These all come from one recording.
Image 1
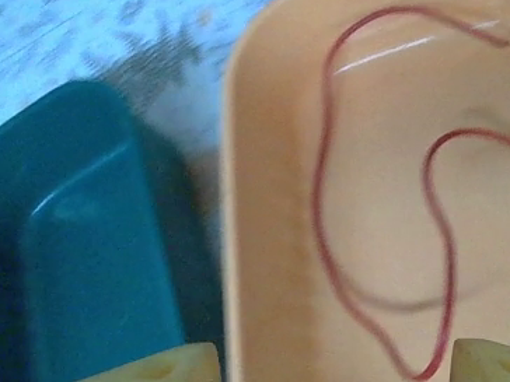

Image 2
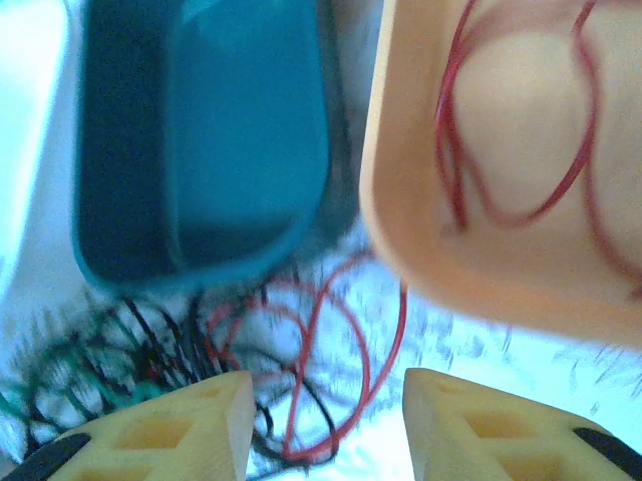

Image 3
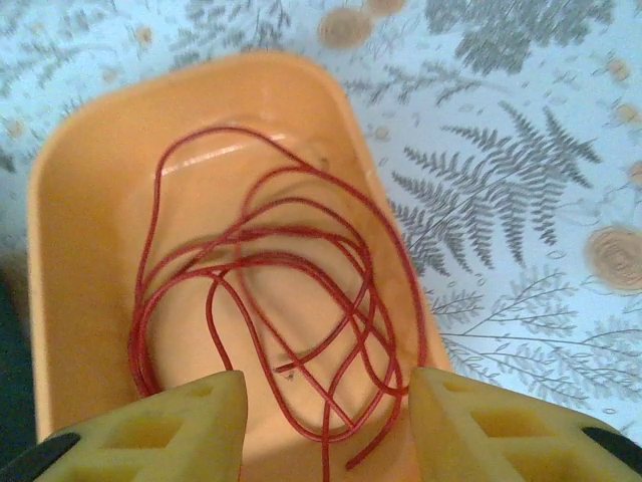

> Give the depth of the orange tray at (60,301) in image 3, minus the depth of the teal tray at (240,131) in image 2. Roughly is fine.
-8cm
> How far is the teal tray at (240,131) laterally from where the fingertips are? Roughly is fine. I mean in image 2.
6cm left
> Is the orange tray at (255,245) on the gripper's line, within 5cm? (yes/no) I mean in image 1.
No
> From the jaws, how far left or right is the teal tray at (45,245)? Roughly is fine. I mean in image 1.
19cm left
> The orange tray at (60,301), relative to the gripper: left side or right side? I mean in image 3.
Left
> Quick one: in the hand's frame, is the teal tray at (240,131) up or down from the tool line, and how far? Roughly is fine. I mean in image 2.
3cm up
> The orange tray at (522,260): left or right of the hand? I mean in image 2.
Right
